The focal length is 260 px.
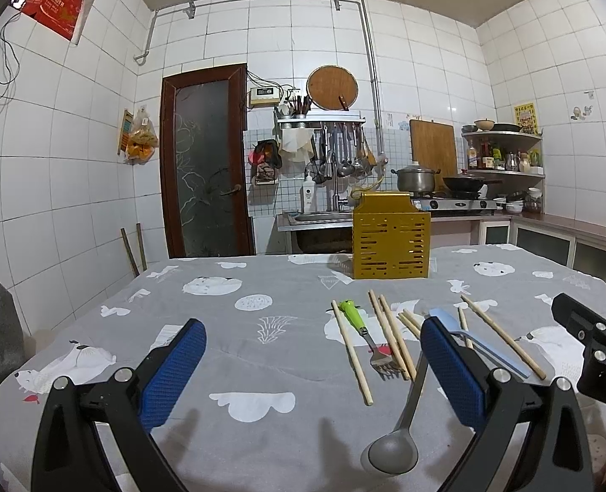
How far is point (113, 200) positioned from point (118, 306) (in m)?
1.37

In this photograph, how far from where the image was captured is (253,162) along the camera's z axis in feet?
5.35

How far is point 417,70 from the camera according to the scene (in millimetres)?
1619

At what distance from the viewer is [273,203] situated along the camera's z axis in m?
1.74

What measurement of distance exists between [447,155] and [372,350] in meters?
2.02

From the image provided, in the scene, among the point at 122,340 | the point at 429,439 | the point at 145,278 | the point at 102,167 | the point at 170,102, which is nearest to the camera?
the point at 429,439

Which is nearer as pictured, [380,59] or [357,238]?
[357,238]

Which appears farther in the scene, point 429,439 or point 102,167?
point 102,167

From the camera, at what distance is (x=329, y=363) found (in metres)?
0.25

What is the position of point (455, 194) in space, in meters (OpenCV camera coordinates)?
(1.037, -0.357, 1.528)

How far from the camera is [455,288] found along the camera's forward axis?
400 millimetres

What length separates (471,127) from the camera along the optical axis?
5.433ft

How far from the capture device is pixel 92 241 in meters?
1.10

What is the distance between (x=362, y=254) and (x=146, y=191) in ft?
5.72

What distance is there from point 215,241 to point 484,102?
8.741ft

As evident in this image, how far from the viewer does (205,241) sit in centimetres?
177.2

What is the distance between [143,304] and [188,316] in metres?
0.11

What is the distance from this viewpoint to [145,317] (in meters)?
0.35

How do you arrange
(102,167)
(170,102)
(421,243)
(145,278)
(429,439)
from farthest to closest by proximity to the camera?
(170,102), (102,167), (145,278), (421,243), (429,439)

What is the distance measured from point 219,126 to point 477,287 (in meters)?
1.76

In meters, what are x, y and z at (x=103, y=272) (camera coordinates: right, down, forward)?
(-1.175, 0.154, 1.191)

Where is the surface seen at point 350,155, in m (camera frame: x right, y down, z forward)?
(0.319, -0.617, 1.667)

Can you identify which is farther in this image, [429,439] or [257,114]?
[257,114]
